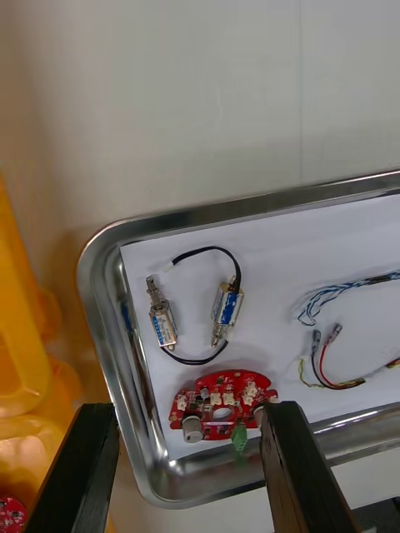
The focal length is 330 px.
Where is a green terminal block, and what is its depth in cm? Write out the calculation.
Position in the image: (239, 437)
Edge pixels: (239, 424), (239, 452)
Span in the image = 452 - 424 = 28 px
Actual span ≈ 2.5 cm
Depth = focal length × actual span / span in the image = 330 × 2.5 / 28 = 29.5 cm
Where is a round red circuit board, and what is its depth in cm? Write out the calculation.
Position in the image: (239, 396)
Edge pixels: (170, 422), (271, 388)
Span in the image = √((271 - 170)² + (422 - 388)²) = 107 px
Actual span ≈ 9.2 cm
Depth = focal length × actual span / span in the image = 330 × 9.2 / 107 = 28.4 cm
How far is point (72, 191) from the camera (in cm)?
21.1
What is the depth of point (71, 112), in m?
0.197
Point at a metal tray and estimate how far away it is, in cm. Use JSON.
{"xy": [102, 284], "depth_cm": 21.2}
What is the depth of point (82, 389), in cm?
25.9
